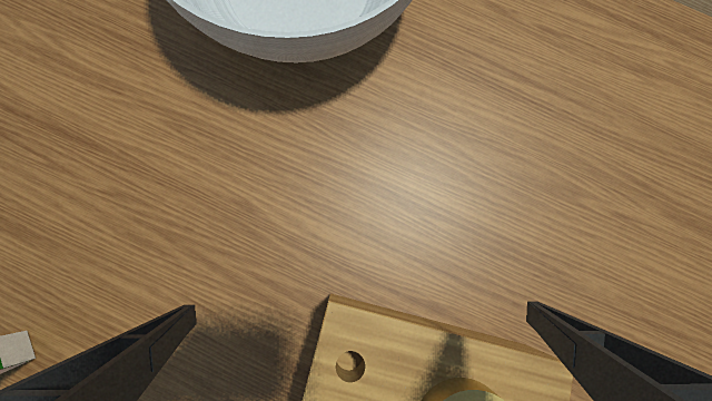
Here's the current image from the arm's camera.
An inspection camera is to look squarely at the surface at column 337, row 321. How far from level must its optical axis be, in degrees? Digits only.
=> 90
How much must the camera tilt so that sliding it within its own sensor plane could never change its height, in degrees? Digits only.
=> 10
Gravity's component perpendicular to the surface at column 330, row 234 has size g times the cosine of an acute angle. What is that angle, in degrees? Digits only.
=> 0
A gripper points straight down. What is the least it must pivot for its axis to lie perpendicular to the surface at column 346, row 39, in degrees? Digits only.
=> 84
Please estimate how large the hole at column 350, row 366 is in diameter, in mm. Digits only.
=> 13
